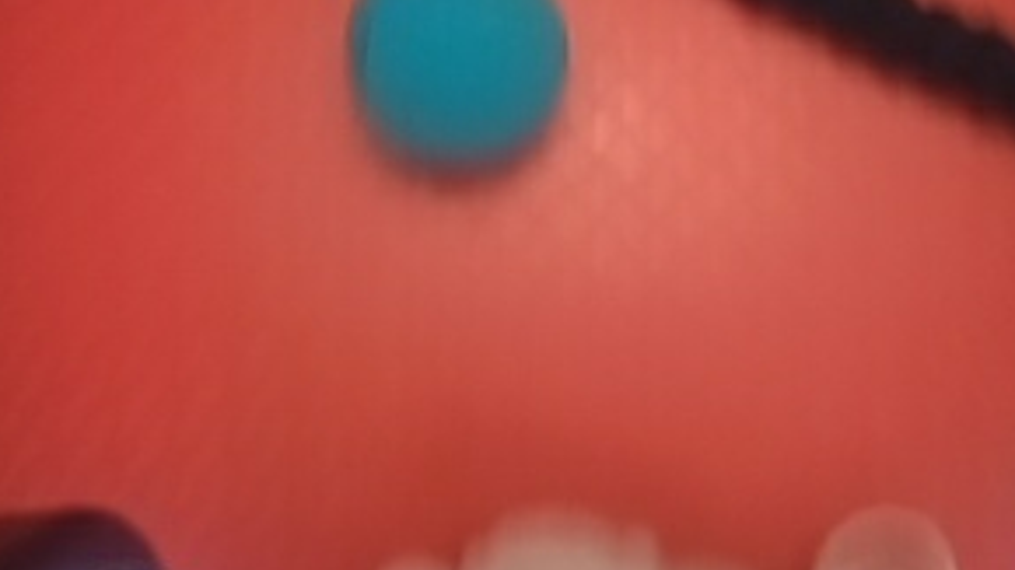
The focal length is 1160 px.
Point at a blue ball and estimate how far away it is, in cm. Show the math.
Pixel: (460, 29)
Edges: (355, 55), (565, 55)
Apparent size = 565 - 355 = 210 px
True size ~ 3.8 cm
Depth = focal length * true size / apparent size = 1160 * 3.8 / 210 = 21.0 cm
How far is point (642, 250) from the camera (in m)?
0.232
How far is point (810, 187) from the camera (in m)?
0.236
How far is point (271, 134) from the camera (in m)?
0.228
